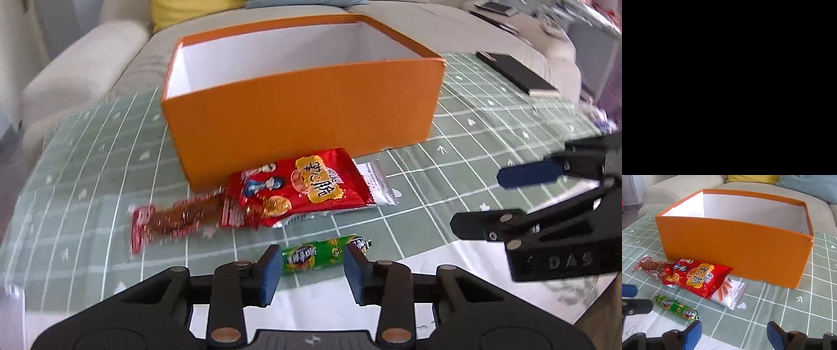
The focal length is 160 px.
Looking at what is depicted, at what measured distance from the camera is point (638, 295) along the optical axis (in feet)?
0.946

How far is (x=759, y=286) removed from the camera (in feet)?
0.989

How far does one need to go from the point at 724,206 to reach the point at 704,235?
0.710 feet

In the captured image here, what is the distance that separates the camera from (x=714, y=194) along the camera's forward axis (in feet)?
1.464

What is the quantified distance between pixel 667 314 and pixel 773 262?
0.206 meters

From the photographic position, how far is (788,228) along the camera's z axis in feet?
1.432

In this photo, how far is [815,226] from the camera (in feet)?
1.779

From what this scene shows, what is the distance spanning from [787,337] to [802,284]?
0.803 ft

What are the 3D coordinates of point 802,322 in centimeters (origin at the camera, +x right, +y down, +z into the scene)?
(12.1, 9.7, 23.6)

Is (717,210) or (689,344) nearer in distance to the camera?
(689,344)

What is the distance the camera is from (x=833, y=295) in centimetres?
27.7

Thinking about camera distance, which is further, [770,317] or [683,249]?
[683,249]

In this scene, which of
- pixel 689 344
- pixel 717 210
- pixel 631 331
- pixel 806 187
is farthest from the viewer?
pixel 806 187

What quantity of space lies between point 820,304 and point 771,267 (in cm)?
11.8

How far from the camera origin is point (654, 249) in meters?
0.416

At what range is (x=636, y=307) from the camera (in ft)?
0.479

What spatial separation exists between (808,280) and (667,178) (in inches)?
114.04

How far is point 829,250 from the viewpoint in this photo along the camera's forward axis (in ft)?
1.331

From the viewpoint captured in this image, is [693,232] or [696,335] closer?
[696,335]

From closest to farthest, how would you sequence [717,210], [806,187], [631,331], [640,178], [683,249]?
[631,331] < [683,249] < [717,210] < [806,187] < [640,178]

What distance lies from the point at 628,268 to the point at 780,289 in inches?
14.35

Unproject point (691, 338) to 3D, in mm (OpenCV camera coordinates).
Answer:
(-26, 49, 96)

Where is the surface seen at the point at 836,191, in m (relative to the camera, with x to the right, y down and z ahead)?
(0.629, -0.461, 0.751)
